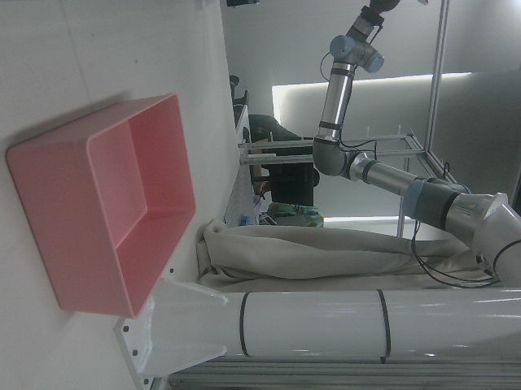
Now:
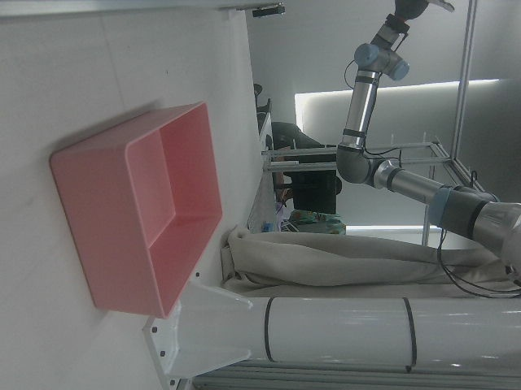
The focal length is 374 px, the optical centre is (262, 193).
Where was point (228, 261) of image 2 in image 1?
[204, 255]
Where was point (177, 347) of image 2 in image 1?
[150, 345]
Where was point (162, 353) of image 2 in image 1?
[134, 352]
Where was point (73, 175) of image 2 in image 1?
[31, 171]
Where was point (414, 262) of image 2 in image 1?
[389, 254]
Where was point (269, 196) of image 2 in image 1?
[247, 189]
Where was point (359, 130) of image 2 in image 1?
[335, 123]
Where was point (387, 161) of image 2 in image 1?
[363, 153]
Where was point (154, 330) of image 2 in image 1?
[125, 329]
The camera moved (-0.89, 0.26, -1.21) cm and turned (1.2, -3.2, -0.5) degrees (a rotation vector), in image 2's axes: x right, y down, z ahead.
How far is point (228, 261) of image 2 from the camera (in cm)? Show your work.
In image 1: (204, 255)
Lens distortion: small
Without the rotation = (204, 255) rotated by (-1.2, 3.2, 0.5) degrees = (224, 262)
Shift in x = 224 - 228 = -4 px, too small to triangulate
Depth: about 111.9 cm
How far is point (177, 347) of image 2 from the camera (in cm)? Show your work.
In image 1: (150, 345)
Lens distortion: small
Without the rotation = (150, 345) rotated by (-1.2, 3.2, 0.5) degrees = (170, 351)
Shift in x = 170 - 177 = -7 px, too small to triangulate
Depth: about 72.1 cm
